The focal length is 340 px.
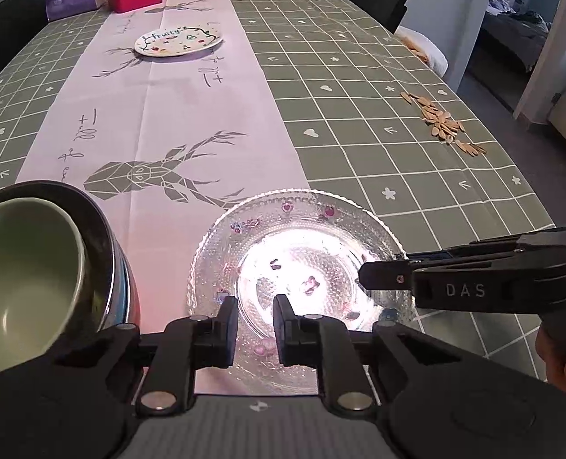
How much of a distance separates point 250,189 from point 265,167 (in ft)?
0.103

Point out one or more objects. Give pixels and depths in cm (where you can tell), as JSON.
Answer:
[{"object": "clear glass plate", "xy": [301, 238]}, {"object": "white printed plate", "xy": [178, 42], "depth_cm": 45.3}, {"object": "green bowl", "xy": [9, 282], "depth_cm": 14.2}]

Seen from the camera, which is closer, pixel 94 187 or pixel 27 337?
pixel 27 337

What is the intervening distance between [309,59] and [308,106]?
140 mm

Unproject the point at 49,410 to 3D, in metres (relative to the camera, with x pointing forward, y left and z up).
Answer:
(0.046, 0.044, -0.036)

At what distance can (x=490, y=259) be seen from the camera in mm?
128

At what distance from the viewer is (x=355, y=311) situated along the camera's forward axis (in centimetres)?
19.4

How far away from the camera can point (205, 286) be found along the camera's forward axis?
0.636 ft

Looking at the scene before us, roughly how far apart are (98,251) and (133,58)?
427mm

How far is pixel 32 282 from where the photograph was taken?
150mm

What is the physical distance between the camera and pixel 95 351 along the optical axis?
75 mm

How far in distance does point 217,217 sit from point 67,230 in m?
0.134

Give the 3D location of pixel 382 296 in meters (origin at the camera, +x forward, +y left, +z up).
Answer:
(0.199, -0.062, -0.041)

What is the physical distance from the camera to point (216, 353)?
95 mm

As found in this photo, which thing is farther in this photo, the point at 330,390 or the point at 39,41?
the point at 39,41

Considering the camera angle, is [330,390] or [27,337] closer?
[330,390]

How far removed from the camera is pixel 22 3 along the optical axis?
1.646 feet

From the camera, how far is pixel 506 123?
6.171 ft
